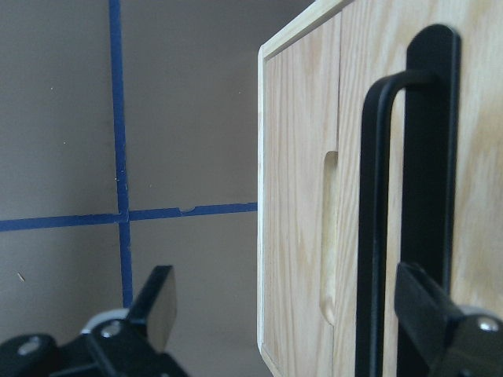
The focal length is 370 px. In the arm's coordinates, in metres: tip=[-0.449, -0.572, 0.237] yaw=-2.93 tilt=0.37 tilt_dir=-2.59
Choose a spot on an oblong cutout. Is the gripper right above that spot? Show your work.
Oblong cutout: pixel (329, 235)
Spot straight below the gripper: (197, 207)
Gap right in the picture ≈ 0.072 m
Gap up in the picture ≈ -0.006 m
Picture right, in the arm's axes = (cos(yaw), sin(yaw)) = (cos(-2.93), sin(-2.93)) = (-0.978, -0.210)
Picture up, in the arm's axes = (-sin(yaw), cos(yaw)) = (0.210, -0.978)
Move = gap right × picture right + gap up × picture up = 0.072 × (-0.978, -0.210) + (-0.006) × (0.210, -0.978) = (-0.072, -0.009) m
Target = tip + move = (-0.449, -0.572) + (-0.072, -0.009) = (-0.521, -0.581) m
Distance to move = √((-0.072)² + (-0.009)²) = 0.073 m
Lined up (within 0.02 m)? 0.073 ≥ 0.02, so no
